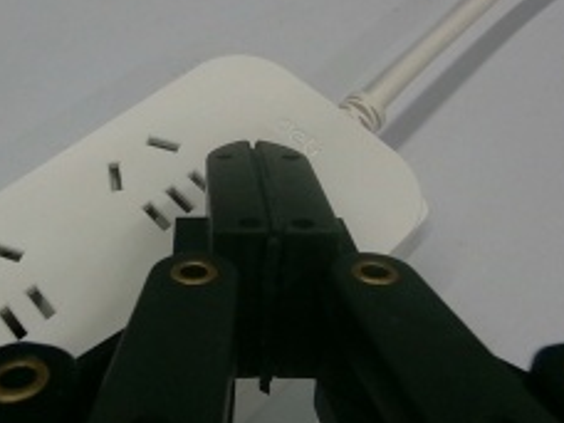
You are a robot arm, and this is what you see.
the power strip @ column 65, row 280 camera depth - 10.3 centimeters
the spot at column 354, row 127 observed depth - 13.6 centimeters
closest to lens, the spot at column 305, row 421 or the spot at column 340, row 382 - The spot at column 340, row 382
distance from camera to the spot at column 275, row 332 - 8.8 centimeters
